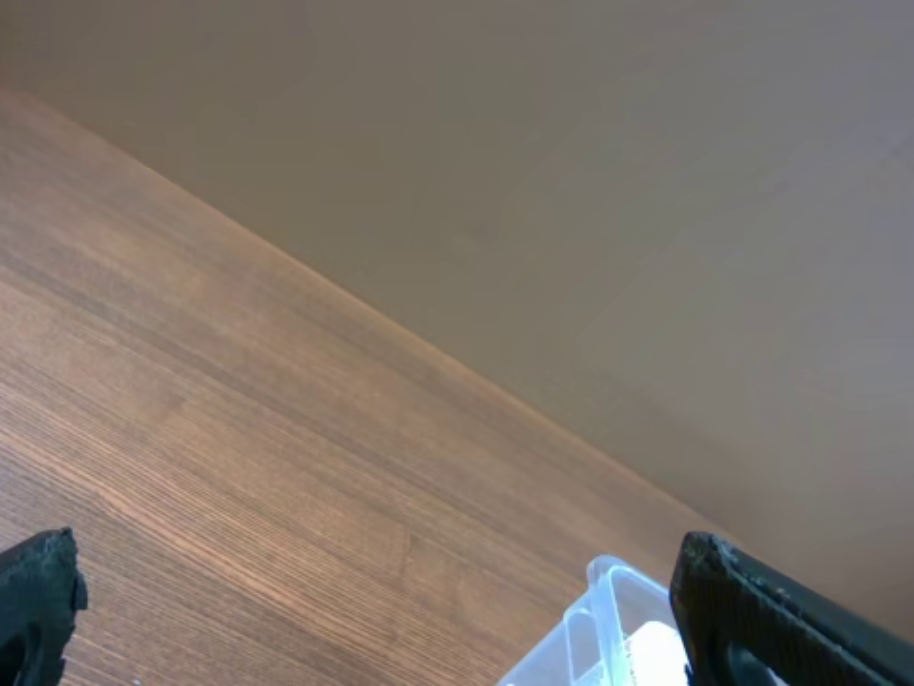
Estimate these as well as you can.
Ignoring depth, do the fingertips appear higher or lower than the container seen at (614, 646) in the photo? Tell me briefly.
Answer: In the photo, the fingertips appear higher than the container seen at (614, 646).
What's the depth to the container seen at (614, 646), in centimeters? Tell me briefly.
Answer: 24.5 cm from the camera.
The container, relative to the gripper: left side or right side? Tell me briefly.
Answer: Right, judging by the image.
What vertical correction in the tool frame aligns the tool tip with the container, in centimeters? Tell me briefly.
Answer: Move 14.4 cm down.
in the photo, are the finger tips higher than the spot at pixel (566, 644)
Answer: Yes.
